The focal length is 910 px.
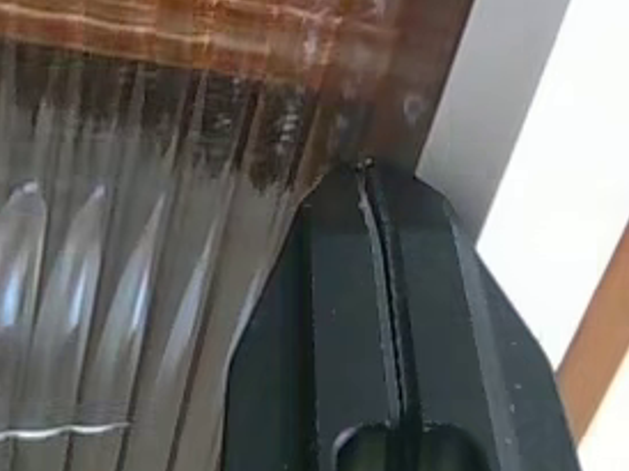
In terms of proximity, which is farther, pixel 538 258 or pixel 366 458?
pixel 538 258

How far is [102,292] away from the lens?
127mm

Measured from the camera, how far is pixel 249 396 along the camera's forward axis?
7.4 centimetres

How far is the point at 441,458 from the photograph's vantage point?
0.233ft

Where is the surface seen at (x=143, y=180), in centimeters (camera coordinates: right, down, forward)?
(-2.2, -0.7, 11.8)

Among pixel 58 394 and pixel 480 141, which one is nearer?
pixel 480 141

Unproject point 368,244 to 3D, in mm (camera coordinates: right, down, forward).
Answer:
(5, 1, 84)

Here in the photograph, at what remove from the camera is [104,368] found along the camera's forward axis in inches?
5.27

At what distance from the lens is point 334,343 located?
7.4 centimetres

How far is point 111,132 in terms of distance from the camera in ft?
0.372

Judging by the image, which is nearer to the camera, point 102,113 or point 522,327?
point 522,327

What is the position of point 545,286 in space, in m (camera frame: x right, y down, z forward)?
(0.025, 0.005, 0.102)

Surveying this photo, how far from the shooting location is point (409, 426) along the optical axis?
0.232ft

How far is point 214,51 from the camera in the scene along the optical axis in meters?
0.109

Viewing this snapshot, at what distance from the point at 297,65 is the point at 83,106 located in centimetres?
2.7

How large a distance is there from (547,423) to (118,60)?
6.6cm

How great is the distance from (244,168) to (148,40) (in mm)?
22

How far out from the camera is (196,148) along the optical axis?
0.117 m

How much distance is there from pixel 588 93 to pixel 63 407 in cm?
8.9

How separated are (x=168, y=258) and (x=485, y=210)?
0.159 ft

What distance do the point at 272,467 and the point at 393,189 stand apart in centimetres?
3.5
